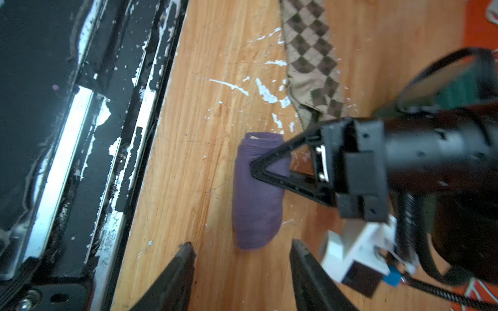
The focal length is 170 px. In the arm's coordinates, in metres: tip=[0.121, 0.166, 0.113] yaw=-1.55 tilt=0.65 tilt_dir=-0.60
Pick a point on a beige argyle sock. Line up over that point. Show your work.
Beige argyle sock: pixel (310, 53)
Going straight down, the gripper lands at: (203, 204)
Offset right in the image ≈ 0.147 m
Offset up in the image ≈ 0.183 m
Image right, in the arm's axes = (cos(yaw), sin(yaw)) = (cos(-1.55), sin(-1.55)) = (0.021, -1.000)
Image up, in the arm's axes = (-sin(yaw), cos(yaw)) = (1.000, 0.021)
Move = offset right × image right + offset up × image up = 0.147 × (0.021, -1.000) + 0.183 × (1.000, 0.021) = (0.186, -0.143) m
Goal = tip + move = (0.121, 0.166) + (0.186, -0.143) = (0.307, 0.023) m
Length of the move = √(0.186² + (-0.143)²) = 0.235 m
Lined up already (within 0.02 m)? 0.235 ≥ 0.02, so no
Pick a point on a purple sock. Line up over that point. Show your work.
Purple sock: pixel (256, 205)
Going straight down, the gripper lands at: (203, 204)
Offset right in the image ≈ 0.040 m
Offset up in the image ≈ 0.004 m
Image right, in the arm's axes = (cos(yaw), sin(yaw)) = (cos(-1.55), sin(-1.55)) = (0.021, -1.000)
Image up, in the arm's axes = (-sin(yaw), cos(yaw)) = (1.000, 0.021)
Move = offset right × image right + offset up × image up = 0.040 × (0.021, -1.000) + 0.004 × (1.000, 0.021) = (0.005, -0.040) m
Goal = tip + move = (0.121, 0.166) + (0.005, -0.040) = (0.126, 0.126) m
Length of the move = √(0.005² + (-0.040)²) = 0.040 m
Lined up already (within 0.02 m)? 0.040 ≥ 0.02, so no
